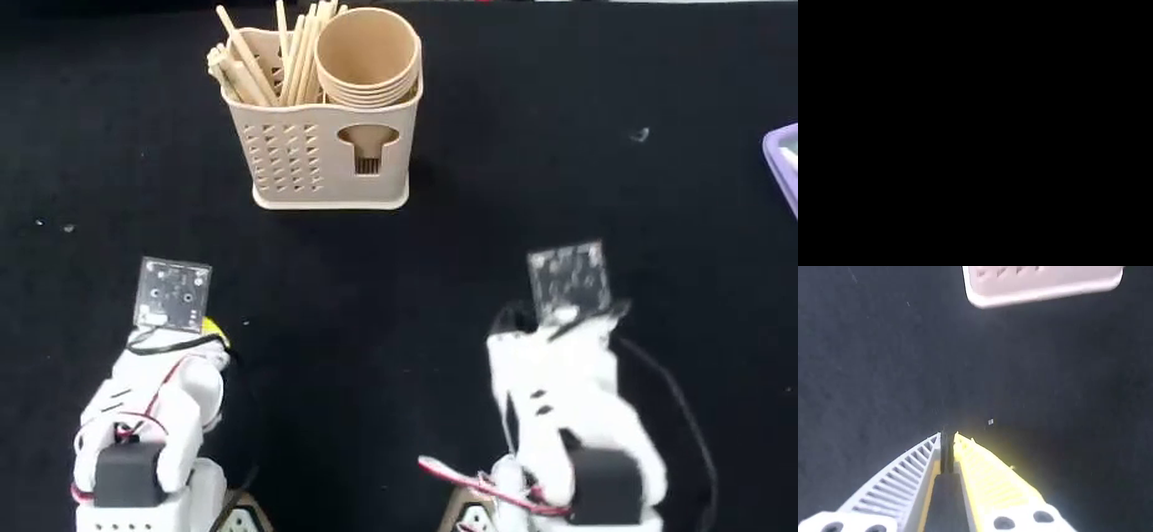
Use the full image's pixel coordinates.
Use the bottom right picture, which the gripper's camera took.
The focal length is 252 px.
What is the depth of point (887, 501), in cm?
8.1
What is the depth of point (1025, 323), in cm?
22.5
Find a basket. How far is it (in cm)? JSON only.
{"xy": [1042, 288], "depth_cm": 22.9}
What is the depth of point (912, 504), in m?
0.080
